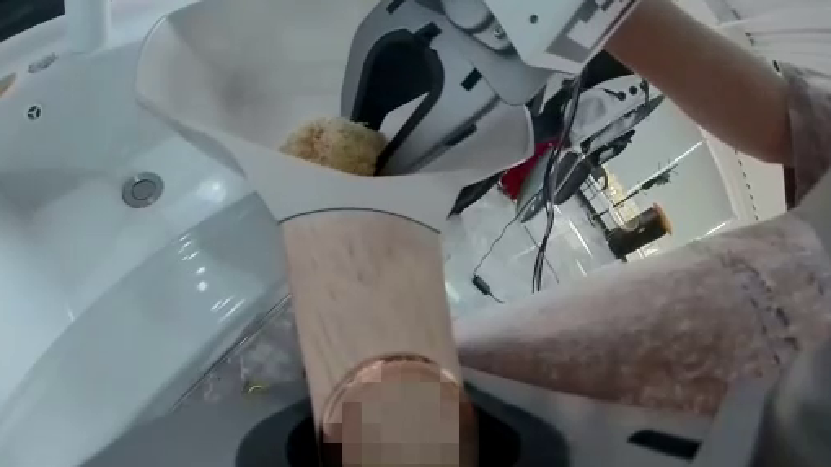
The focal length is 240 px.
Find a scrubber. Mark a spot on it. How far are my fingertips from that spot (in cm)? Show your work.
Where the fingertips would meet: at (415, 358), depth ≈ 11.0 cm
Scrubber: at (331, 145), depth ≈ 13.0 cm
Forward = object depth - fingertip depth = 13.0 - 11.0 = 2.0 cm
Right of the fingertips ≈ -4.6 cm
Down from the fingertips ≈ -11.0 cm
Distance = √(forward² + right² + down²) = √(2.0² + (-4.6)² + (-11.0)²) = 12.1 cm
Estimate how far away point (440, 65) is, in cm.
11.1
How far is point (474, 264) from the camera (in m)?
1.51
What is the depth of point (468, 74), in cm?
10.5
